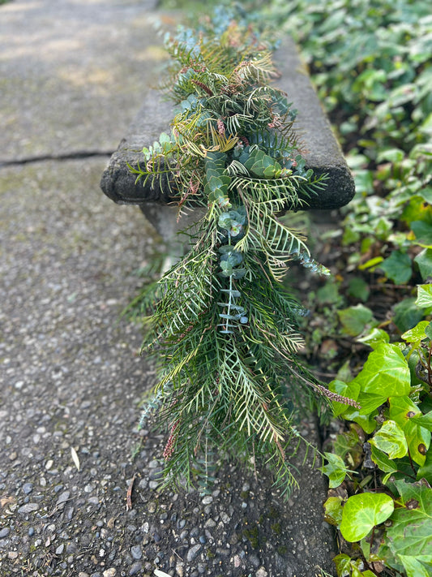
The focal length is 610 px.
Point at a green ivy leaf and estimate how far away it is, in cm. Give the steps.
Pixel: (382, 377)
Edges: (362, 414), (399, 348)
Apparent span = √((399 − 362)² + (414 − 348)²) = 76 px
Actual span ≈ 10.1 cm
Depth = focal length × actual span / apparent span = 610 × 10.1 / 76 = 81.1 cm
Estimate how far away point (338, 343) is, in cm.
110.7
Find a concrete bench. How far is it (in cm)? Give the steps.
Pixel: (305, 126)
Edges: (103, 174), (331, 131)
Apparent span = √((331 − 103)² + (174 − 131)²) = 232 px
Actual span ≈ 38.5 cm
Depth = focal length × actual span / apparent span = 610 × 38.5 / 232 = 101.2 cm
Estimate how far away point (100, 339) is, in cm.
111.2
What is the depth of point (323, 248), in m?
1.331
